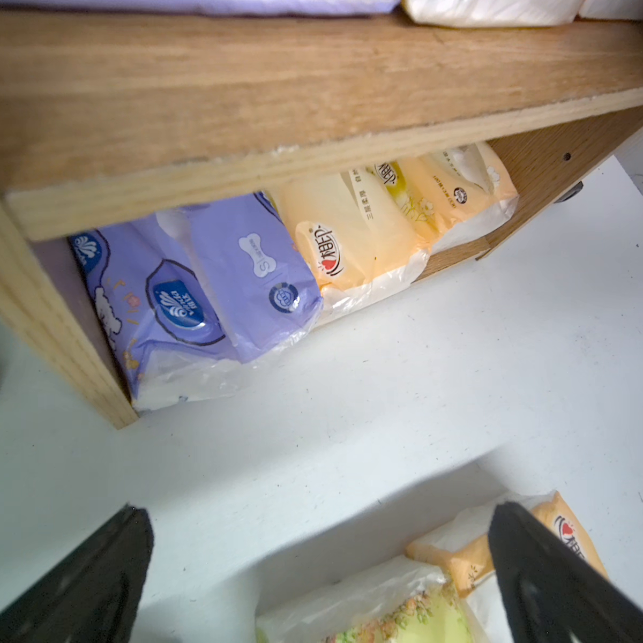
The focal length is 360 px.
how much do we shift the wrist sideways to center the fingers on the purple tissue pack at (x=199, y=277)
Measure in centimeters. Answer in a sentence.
The arm's lateral step to align the jaws with the purple tissue pack at (x=199, y=277) is 5.5 cm to the left.

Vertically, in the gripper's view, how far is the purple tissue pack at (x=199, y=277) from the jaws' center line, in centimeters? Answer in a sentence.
The gripper's vertical error to the purple tissue pack at (x=199, y=277), expressed in its own frame, is 3.1 cm up.

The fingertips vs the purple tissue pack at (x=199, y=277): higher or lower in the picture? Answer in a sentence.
In the picture, the fingertips appear lower than the purple tissue pack at (x=199, y=277).

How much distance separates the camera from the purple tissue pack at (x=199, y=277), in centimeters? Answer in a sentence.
Measured from the camera, the purple tissue pack at (x=199, y=277) is 15.8 cm away.

